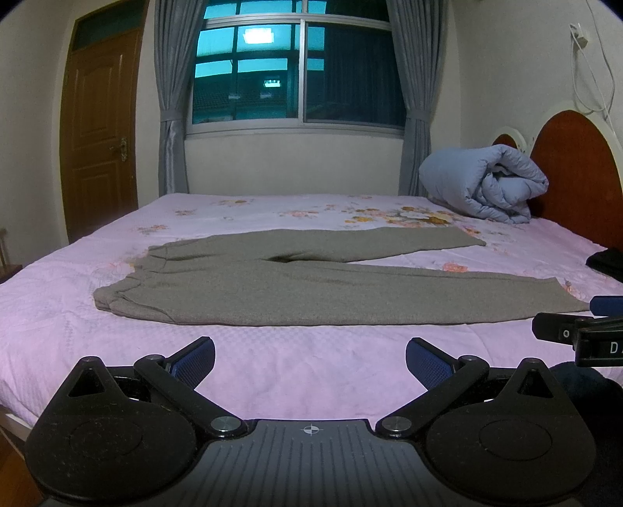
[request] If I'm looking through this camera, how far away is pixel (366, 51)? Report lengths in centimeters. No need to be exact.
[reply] 168
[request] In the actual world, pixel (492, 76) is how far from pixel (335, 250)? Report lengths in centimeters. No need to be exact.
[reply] 180
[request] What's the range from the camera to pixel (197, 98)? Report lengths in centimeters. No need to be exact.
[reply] 173
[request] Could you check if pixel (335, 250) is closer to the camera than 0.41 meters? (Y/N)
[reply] N
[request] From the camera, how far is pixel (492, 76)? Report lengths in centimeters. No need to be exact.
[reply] 131
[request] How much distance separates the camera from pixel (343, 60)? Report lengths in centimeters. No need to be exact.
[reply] 171
